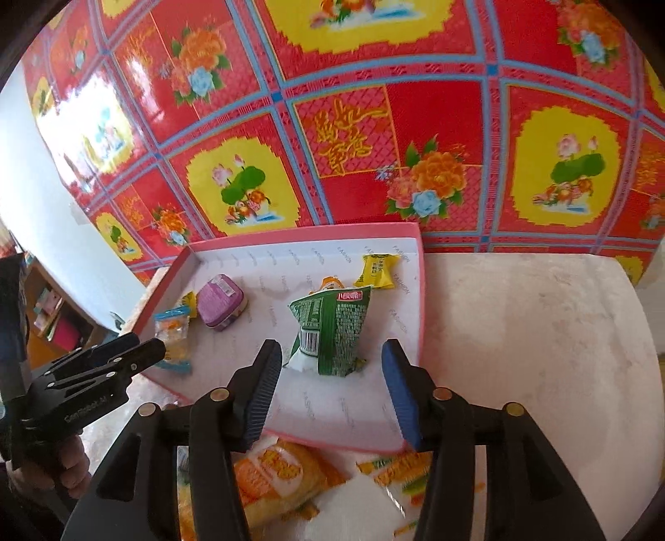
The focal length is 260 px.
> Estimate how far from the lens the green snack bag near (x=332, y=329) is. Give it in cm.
around 14.7 centimeters
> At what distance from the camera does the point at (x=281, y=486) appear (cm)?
around 9.6 centimeters
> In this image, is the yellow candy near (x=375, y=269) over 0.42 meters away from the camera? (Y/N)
N
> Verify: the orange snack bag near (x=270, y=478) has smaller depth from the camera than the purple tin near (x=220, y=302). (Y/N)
Y
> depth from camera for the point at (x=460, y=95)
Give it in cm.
around 11.6 centimeters
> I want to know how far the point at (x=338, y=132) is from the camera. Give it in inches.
around 6.3 inches
